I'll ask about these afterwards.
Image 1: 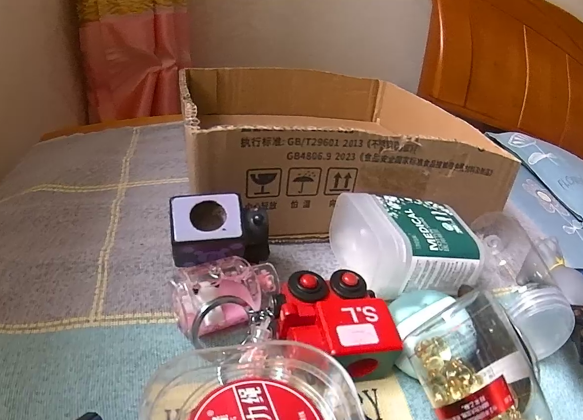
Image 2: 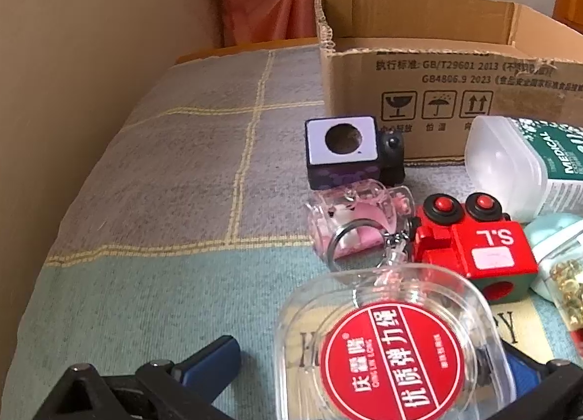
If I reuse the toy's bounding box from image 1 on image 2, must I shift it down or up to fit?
up
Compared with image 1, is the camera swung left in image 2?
yes
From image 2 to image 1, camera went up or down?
up
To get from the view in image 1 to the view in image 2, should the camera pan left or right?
left
